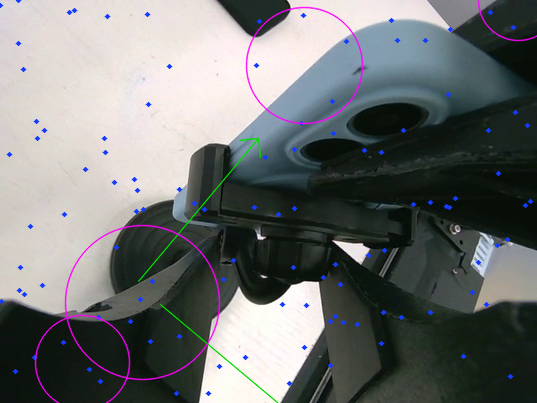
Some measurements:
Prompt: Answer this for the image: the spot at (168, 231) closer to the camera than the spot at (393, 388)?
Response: No

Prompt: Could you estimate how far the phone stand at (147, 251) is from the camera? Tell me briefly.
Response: About 275 millimetres.

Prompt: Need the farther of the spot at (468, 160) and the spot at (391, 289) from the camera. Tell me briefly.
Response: the spot at (391, 289)

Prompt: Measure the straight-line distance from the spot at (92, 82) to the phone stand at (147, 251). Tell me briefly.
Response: Approximately 161 millimetres.

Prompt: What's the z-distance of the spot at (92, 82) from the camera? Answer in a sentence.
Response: The camera is 293 millimetres from the spot at (92, 82).

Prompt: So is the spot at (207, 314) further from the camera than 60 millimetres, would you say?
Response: Yes

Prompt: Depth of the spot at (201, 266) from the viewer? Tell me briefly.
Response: 110 millimetres or so.

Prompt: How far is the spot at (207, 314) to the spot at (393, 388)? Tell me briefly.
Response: 74 millimetres

